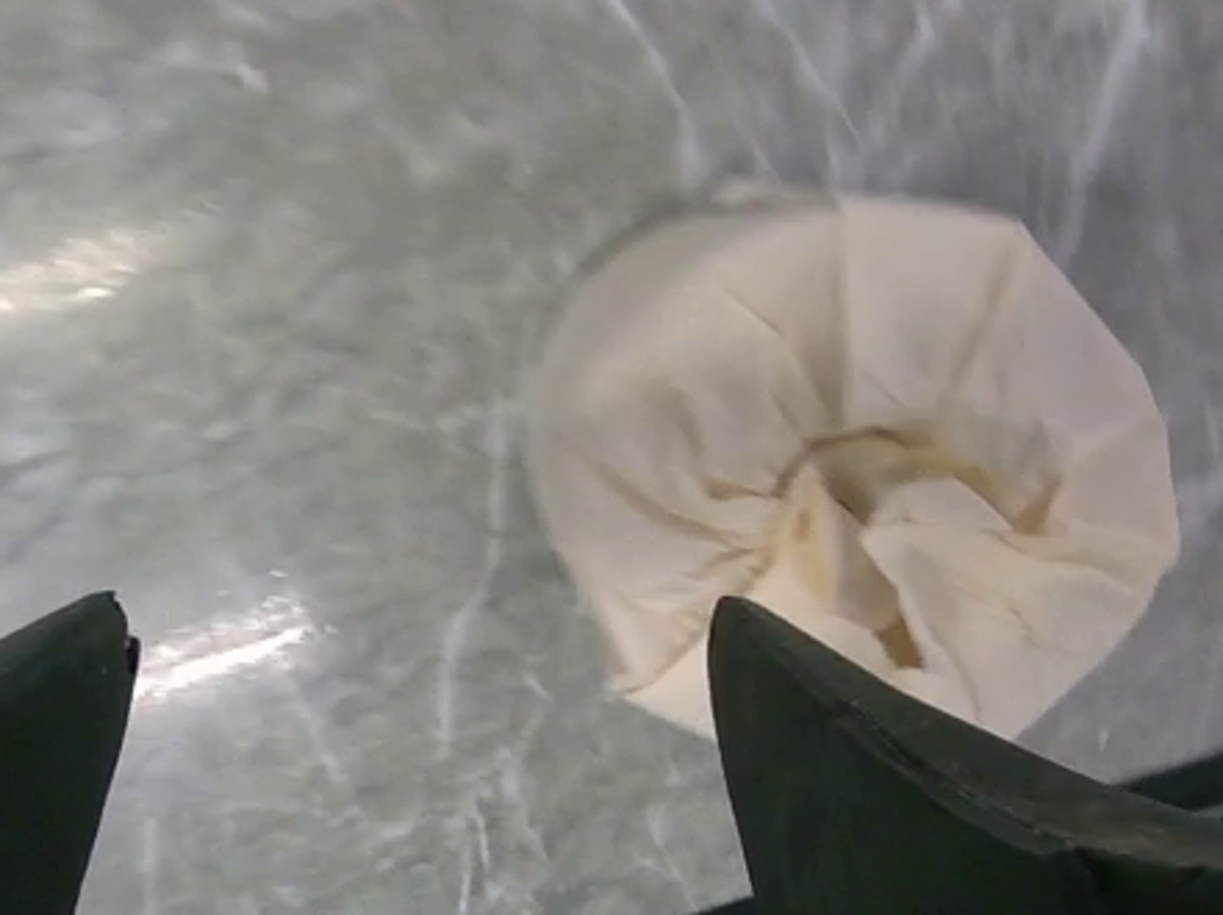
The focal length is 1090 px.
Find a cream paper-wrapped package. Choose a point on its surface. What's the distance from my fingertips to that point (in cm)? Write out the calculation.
Where the fingertips would meet: pixel (415, 626), depth ~ 14.9 cm
Cream paper-wrapped package: pixel (841, 411), depth ~ 19.4 cm
Forward = object depth - fingertip depth = 19.4 - 14.9 = 4.5 cm
Right of the fingertips ~ 7.5 cm
Down from the fingertips ~ -3.3 cm
Straight-line distance = sqrt(forward**2 + right**2 + down**2) = sqrt(4.5**2 + 7.5**2 + (-3.3)**2) = 9.3 cm
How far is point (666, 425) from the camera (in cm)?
19.8
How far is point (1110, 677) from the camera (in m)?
0.328
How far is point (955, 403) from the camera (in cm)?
19.2
